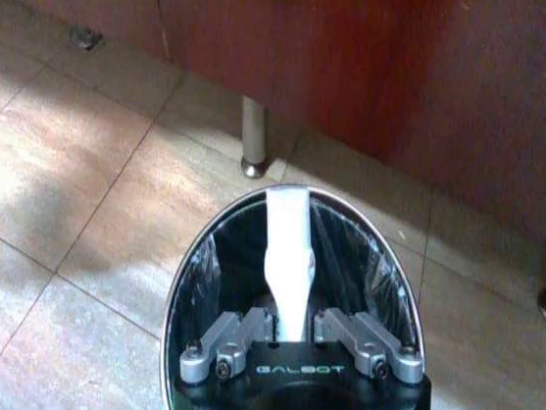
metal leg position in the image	column 251, row 137
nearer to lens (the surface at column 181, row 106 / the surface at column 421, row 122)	The surface at column 421, row 122.
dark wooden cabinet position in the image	column 378, row 59
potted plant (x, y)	Not in the image.
